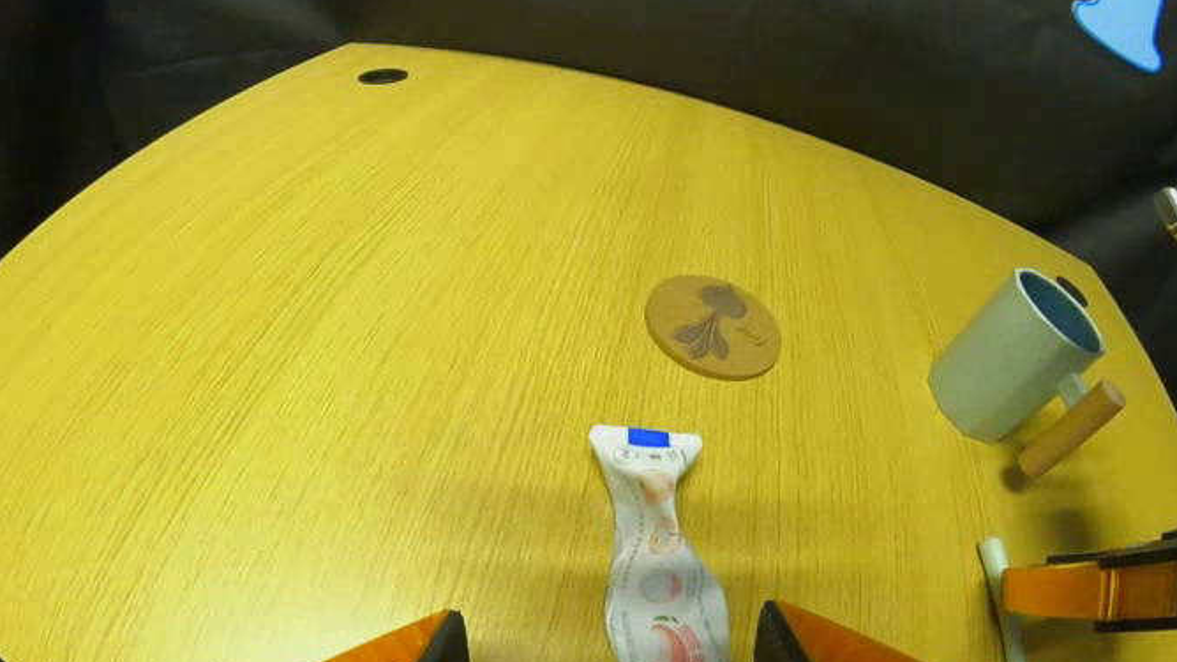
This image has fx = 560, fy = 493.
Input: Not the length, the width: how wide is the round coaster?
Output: Probably around 7.7 cm.
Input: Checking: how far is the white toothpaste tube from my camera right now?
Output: It's 18.0 cm away.
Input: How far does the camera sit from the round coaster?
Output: Looks like 29.9 cm.
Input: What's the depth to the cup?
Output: Looks like 24.4 cm.
